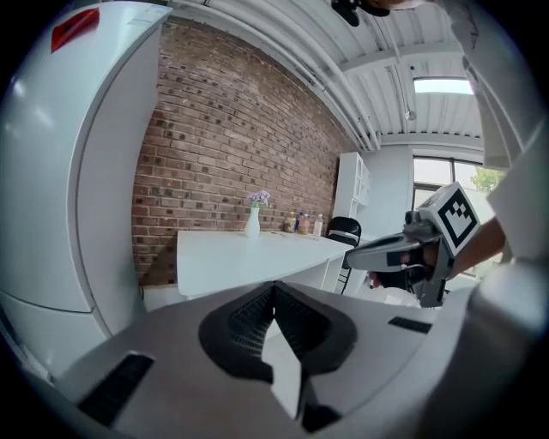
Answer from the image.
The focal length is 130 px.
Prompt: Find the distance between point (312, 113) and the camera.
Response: 131.4 cm

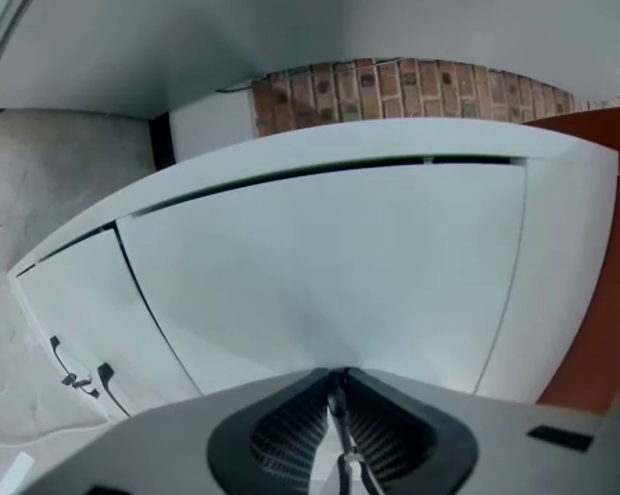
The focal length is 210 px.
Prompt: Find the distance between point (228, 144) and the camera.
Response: 58.8 cm

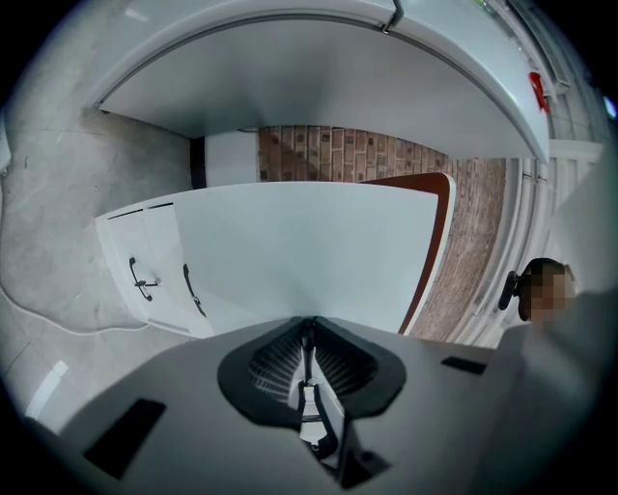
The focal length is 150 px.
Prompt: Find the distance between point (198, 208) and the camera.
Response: 7.3 cm

